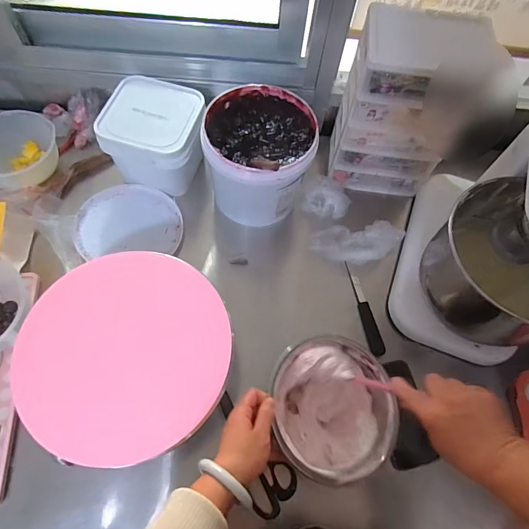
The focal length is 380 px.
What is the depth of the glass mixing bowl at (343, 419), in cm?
56.4
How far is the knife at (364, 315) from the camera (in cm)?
69.6
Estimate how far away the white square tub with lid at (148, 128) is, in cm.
74.3
